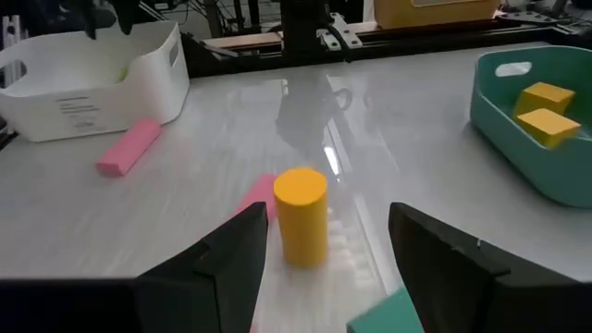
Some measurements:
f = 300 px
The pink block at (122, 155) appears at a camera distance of 28.5 cm.
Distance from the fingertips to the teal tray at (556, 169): 19.1 cm.
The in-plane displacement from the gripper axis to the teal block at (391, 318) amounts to 3.7 cm right and 6.9 cm down.
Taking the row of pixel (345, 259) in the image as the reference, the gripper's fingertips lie above it.
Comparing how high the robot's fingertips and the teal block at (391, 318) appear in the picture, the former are higher.
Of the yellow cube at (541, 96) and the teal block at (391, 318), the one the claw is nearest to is the teal block.
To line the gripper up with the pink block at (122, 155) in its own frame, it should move 17.8 cm left and 3.4 cm down.
